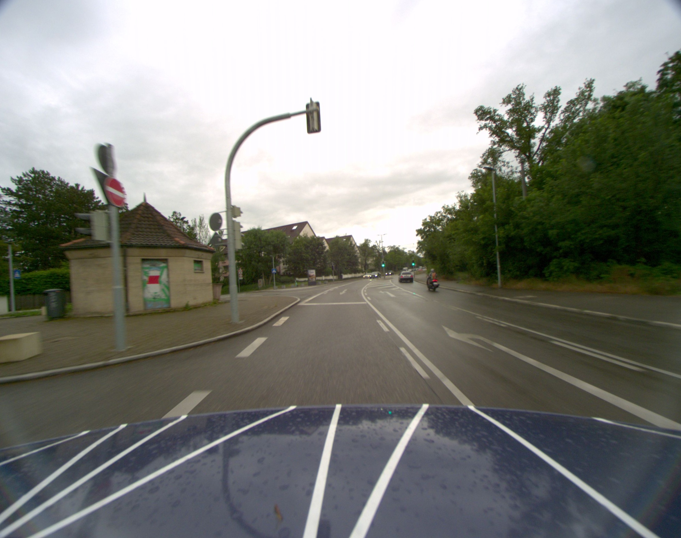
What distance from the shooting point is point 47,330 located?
7796 mm

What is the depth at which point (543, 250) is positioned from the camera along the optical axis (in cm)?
1442

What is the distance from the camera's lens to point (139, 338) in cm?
676

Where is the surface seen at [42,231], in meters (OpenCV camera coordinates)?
(-33.90, -4.25, 29.14)

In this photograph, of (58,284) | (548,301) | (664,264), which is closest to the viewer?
(548,301)

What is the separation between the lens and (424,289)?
70.0ft

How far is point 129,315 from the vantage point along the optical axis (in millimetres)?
9252

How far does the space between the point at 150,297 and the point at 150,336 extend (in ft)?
12.5

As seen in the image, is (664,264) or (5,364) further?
(664,264)

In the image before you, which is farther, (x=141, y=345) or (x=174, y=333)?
(x=174, y=333)

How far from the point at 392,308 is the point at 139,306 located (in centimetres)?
1001

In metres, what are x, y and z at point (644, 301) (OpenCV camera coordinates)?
(10.94, 1.18, 9.32)

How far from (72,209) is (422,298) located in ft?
130

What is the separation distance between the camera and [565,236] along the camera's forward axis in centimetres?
1333

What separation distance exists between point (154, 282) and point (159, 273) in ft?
1.27

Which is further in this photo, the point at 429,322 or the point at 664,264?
the point at 664,264

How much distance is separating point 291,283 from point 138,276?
37.0 metres

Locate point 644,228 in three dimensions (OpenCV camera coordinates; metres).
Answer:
(16.88, -2.23, 14.48)

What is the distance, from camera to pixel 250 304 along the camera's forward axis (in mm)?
13399

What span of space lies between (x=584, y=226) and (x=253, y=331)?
57.4 ft

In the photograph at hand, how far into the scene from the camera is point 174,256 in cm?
1029

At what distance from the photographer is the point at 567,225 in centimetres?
1331

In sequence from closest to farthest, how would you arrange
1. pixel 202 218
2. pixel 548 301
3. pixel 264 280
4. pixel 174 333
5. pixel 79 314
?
pixel 174 333 < pixel 79 314 < pixel 548 301 < pixel 264 280 < pixel 202 218
